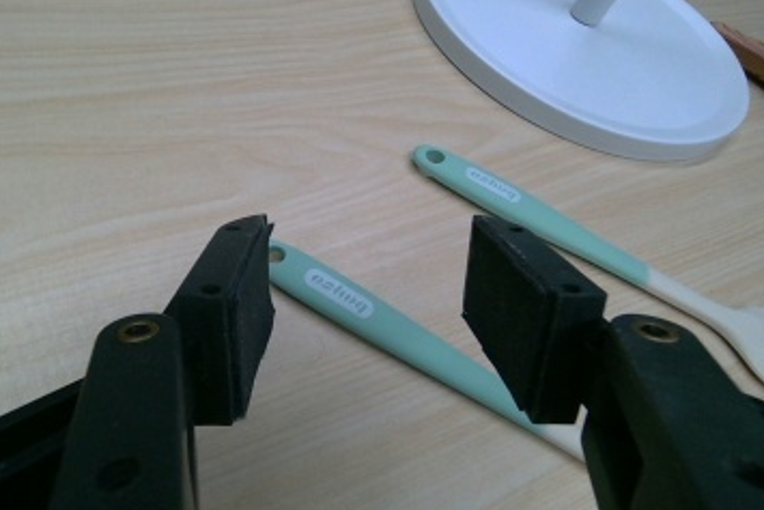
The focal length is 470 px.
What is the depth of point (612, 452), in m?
0.070
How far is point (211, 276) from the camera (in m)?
0.082
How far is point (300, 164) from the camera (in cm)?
18.4
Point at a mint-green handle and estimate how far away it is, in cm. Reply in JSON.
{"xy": [480, 186], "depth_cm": 18.9}
